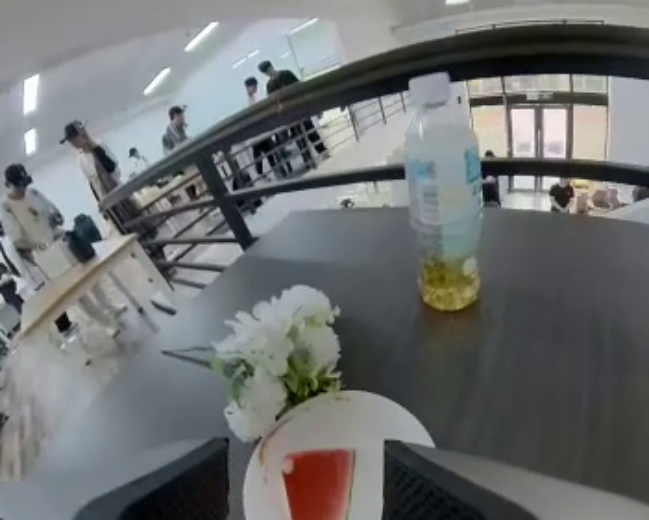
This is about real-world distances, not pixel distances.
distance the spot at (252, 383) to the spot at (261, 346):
3.2 centimetres.
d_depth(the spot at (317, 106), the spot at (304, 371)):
34.4 centimetres.
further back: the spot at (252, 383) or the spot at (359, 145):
The spot at (359, 145).
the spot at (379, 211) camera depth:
52.7 centimetres.
